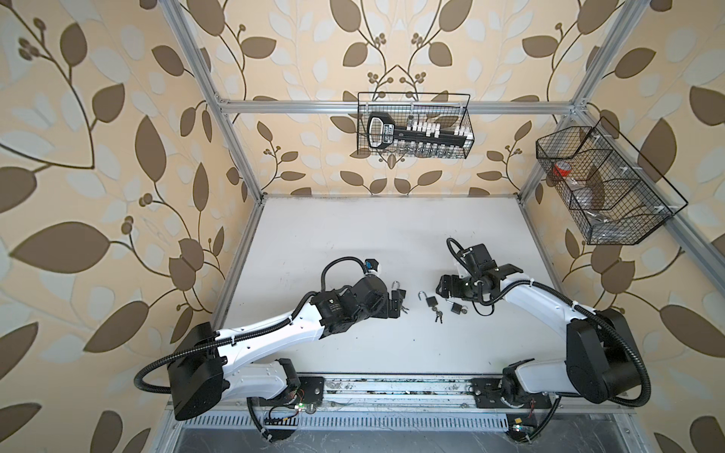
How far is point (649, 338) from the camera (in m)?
0.698
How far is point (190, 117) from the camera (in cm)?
83.5
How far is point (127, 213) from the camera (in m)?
0.617
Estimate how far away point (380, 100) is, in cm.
93.3
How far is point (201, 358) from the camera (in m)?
0.464
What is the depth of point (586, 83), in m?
0.865
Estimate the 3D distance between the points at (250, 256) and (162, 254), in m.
0.349
